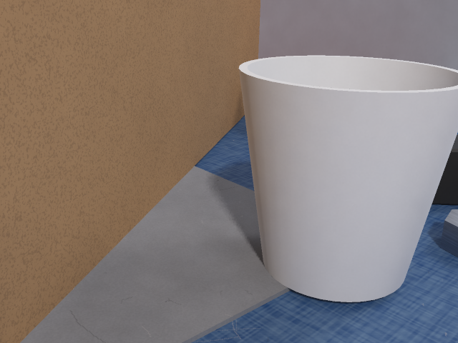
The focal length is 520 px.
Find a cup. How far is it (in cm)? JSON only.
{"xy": [346, 166], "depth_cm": 16.1}
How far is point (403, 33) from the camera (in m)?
4.416
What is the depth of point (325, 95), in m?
0.153
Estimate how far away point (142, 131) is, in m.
0.239
